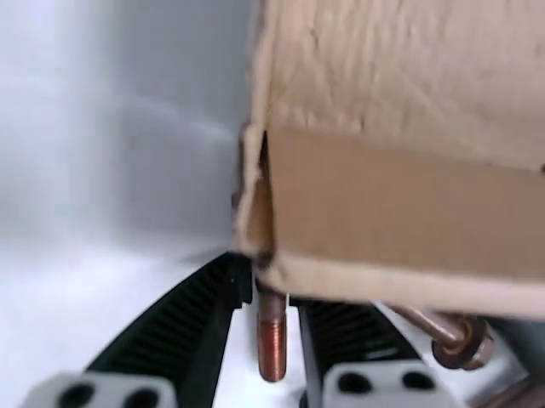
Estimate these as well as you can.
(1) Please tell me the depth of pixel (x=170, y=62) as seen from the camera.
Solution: 0.110 m
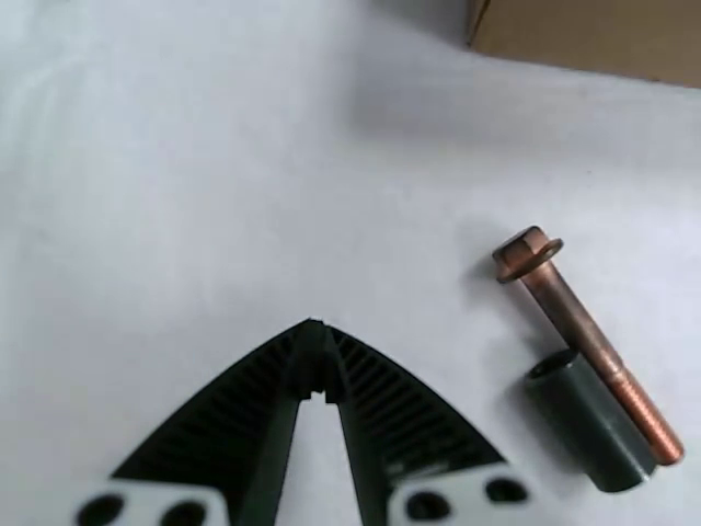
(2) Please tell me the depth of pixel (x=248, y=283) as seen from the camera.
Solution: 0.151 m
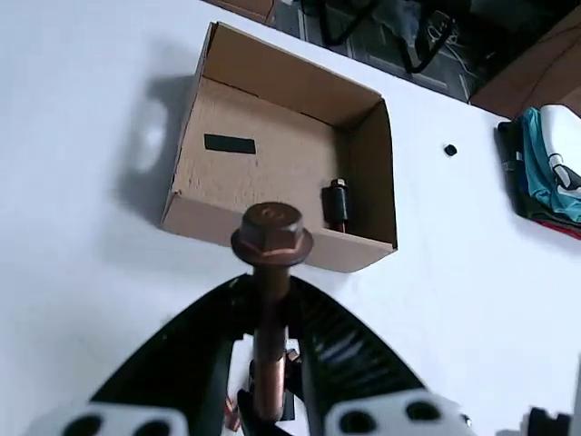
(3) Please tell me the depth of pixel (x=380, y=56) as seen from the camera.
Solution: 2.002 m
